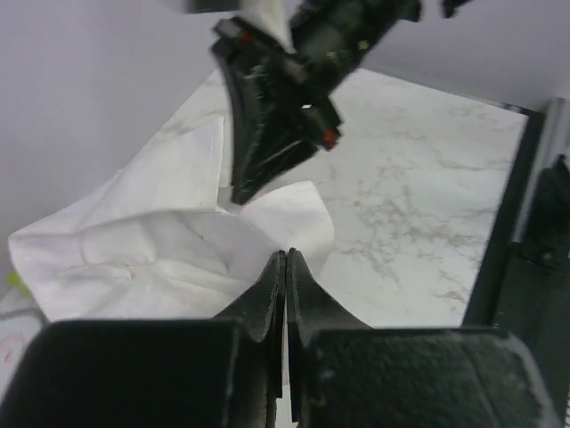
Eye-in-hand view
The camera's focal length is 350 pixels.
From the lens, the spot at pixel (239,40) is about twenty centimetres away.
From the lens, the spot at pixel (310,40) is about twenty-two centimetres away.
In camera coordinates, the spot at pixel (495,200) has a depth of sixty-three centimetres.
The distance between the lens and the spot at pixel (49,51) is fifty-four centimetres.
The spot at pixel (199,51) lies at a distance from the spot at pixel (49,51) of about thirty-four centimetres.
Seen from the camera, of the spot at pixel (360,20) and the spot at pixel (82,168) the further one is the spot at pixel (82,168).
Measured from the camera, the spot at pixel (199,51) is eighty centimetres away.
